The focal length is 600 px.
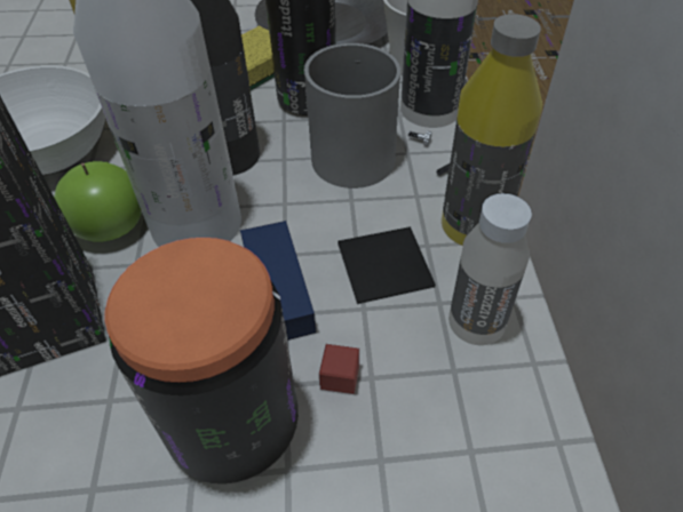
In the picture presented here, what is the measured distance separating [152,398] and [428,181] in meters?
0.341

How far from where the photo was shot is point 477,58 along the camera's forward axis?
2205 mm

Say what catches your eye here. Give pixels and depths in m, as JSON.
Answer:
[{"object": "tile", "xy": [384, 265], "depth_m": 0.491}, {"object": "jar", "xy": [206, 356], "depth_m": 0.282}, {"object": "bottle", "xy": [491, 271], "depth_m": 0.380}]

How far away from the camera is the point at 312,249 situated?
50.9 cm

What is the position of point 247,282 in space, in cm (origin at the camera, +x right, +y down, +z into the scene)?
(-4.7, 1.3, 30.8)

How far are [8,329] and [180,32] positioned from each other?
221 mm

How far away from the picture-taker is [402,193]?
0.550 m

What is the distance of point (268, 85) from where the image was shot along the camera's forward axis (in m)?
0.660

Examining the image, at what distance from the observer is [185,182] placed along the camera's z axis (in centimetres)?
44.5

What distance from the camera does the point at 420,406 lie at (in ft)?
1.366

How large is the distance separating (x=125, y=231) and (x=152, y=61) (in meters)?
0.176

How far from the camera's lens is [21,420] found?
41.9 centimetres

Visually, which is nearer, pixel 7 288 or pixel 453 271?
pixel 7 288

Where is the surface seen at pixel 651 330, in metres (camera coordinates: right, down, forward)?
(0.494, 0.120, 0.934)

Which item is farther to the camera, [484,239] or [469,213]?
[469,213]

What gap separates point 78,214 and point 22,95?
0.663 ft

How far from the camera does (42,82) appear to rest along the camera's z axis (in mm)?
600
